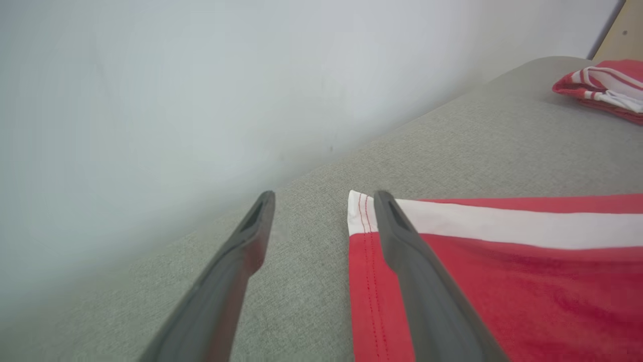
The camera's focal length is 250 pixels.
- Distance of the spot at (269, 153) relative to the spot at (287, 14)?
(A) 44 mm
(B) 90 mm
(C) 377 mm
(D) 184 mm
- D
- Please compare the spot at (524, 116) and the spot at (294, 239) and say which is nearer to the camera.
(A) the spot at (294, 239)
(B) the spot at (524, 116)
- A
- Compute the depth of the spot at (318, 273) in camera coordinates.
(A) 197 mm
(B) 301 mm
(C) 462 mm
- A
- Is the spot at (76, 92) located more distant from the camera compared to the spot at (269, 153)?
(A) No
(B) Yes
- A
- depth of the spot at (408, 172)
(A) 169 mm
(B) 285 mm
- B
- How far is the spot at (287, 14) from me, looking through this camera?
(A) 287 mm
(B) 512 mm
(C) 915 mm
- A
